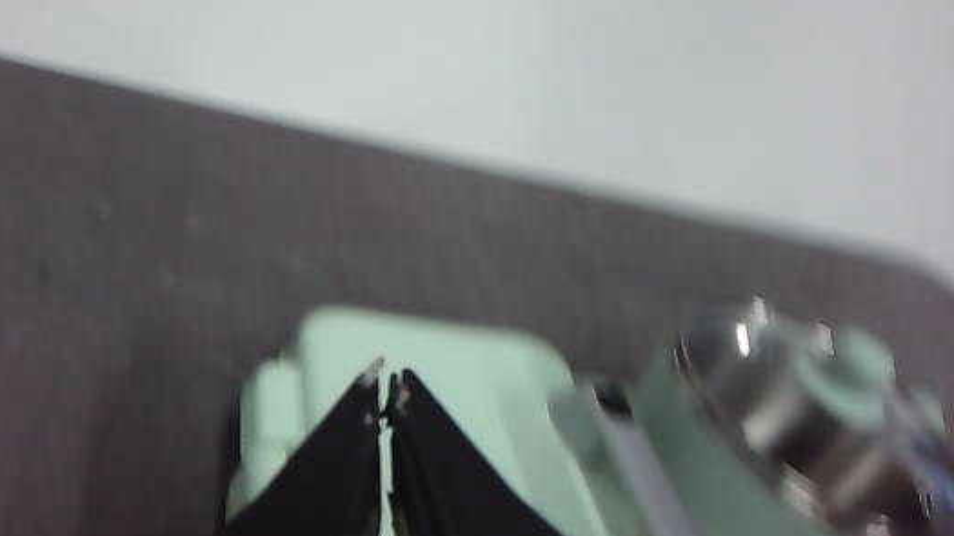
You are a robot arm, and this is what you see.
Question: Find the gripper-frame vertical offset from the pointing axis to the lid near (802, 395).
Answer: Shift 18.5cm down.

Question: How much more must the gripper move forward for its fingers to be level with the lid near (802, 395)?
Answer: Looks like 28.0cm.

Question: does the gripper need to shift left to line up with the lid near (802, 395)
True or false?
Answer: false

